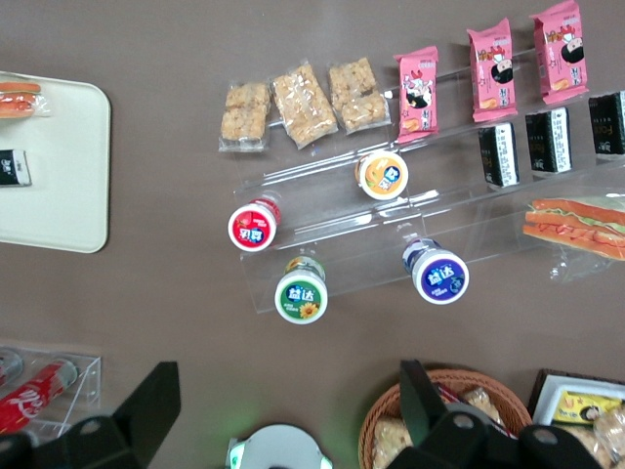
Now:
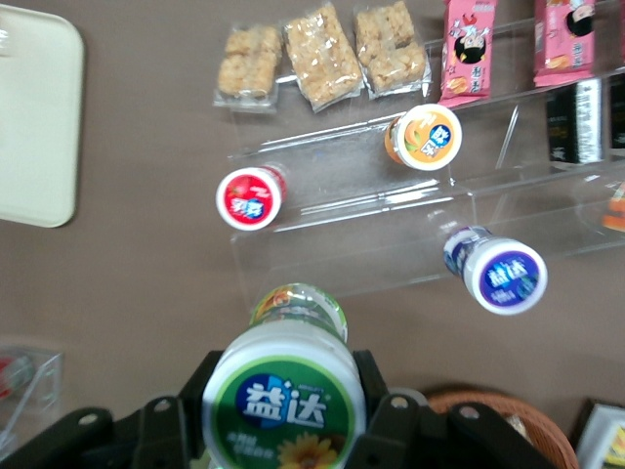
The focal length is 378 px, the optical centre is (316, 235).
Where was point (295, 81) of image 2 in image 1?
[283, 125]
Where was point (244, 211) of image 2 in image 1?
[249, 237]
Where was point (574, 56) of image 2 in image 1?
[501, 98]
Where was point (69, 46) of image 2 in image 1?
[98, 105]
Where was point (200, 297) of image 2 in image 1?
[215, 303]
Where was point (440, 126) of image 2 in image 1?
[391, 167]
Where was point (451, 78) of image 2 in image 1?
[406, 120]
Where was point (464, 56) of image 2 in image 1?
[414, 102]
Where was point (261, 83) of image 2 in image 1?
[255, 131]
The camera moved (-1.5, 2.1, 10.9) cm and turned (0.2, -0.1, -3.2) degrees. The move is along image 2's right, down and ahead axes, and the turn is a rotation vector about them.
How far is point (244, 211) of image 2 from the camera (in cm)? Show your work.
Match in image 1: (249, 237)
Lens distortion: small
Without the rotation = (249, 237) rotated by (-0.2, 0.1, 3.2) degrees = (250, 235)
Parallax in y = 235 - 211 = 24 px
Pixels from centre = 235 - 235 = 0 px
Depth = (focal length * move down - pixels from centre * move ahead) / parallax = (378 * 2.1 - 0 * 10.9) / 24 = (793.8 - 0) / 24 = 793.8 / 24 = 33.1 cm
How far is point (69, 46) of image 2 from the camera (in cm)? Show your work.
Match in image 1: (98, 105)
Lens distortion: small
Without the rotation = (98, 105) rotated by (-0.2, 0.1, 3.2) degrees = (107, 95)
Parallax in y = 95 - 46 = 49 px
Pixels from centre = 95 - 235 = -140 px
Depth = (focal length * move down - pixels from centre * move ahead) / parallax = (378 * 2.1 - (-140) * 10.9) / 49 = (793.8 - (-1526)) / 49 = 2319.8 / 49 = 47.3 cm
